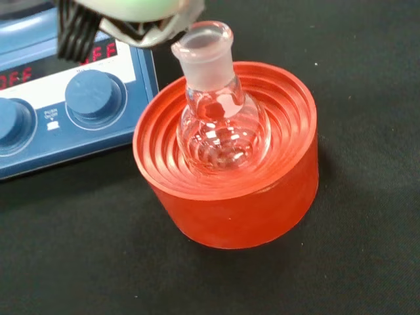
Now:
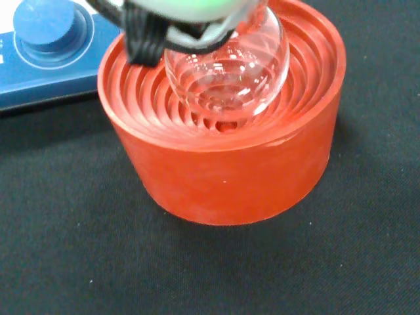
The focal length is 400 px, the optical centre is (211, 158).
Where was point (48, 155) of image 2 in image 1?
[97, 197]
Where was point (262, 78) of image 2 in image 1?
[254, 137]
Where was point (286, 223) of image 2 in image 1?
[283, 244]
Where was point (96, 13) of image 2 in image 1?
[127, 82]
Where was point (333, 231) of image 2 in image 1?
[320, 249]
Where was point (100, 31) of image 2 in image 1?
[131, 97]
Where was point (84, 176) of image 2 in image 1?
[126, 213]
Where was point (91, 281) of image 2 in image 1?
[136, 296]
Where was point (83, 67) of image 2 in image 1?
[121, 126]
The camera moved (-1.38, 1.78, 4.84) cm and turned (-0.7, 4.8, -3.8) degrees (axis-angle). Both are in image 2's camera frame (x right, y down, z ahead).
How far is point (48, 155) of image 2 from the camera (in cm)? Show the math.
Same point in image 1: (97, 197)
Lens distortion: small
Corrected for the turn = (97, 197) rotated by (0.7, -4.8, 3.8) degrees = (58, 184)
Parallax in y = 184 - 155 = 29 px
Pixels from centre = 184 - 158 = 26 px
Depth = (focal length · move down - pixels from centre · move ahead) / parallax = (400 · 1.78 - 26 · 4.84) / 29 = (712 - 125.84) / 29 = 586.16 / 29 = 20.2 cm
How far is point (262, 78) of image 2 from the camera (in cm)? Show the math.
Same point in image 1: (254, 137)
Lens distortion: small
Corrected for the turn = (254, 137) rotated by (0.7, -4.8, 3.8) degrees = (222, 134)
Parallax in y = 134 - 78 = 56 px
Pixels from centre = 134 - 158 = -24 px
Depth = (focal length · move down - pixels from centre · move ahead) / parallax = (400 · 1.78 - (-24) · 4.84) / 56 = (712 - (-116.16)) / 56 = 828.16 / 56 = 14.8 cm
